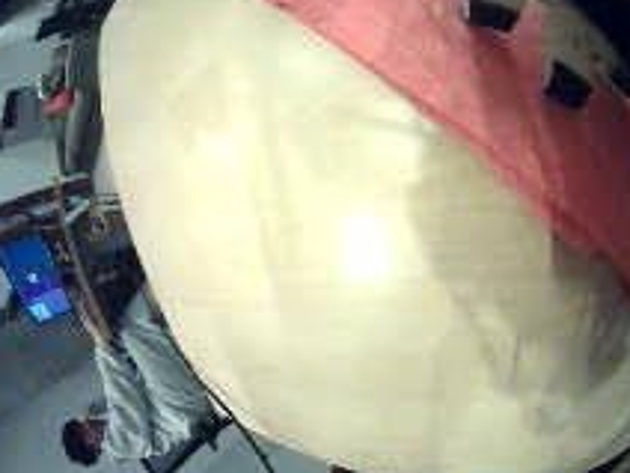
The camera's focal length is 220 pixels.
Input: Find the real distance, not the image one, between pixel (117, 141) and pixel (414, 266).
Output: Around 0.34 meters
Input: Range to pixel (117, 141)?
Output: Around 0.21 meters
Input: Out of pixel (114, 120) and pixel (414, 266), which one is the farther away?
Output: Pixel (114, 120)
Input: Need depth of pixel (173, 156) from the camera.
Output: Around 0.16 meters
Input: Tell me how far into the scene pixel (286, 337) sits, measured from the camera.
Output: Around 0.14 meters
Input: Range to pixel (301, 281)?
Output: Around 0.12 meters
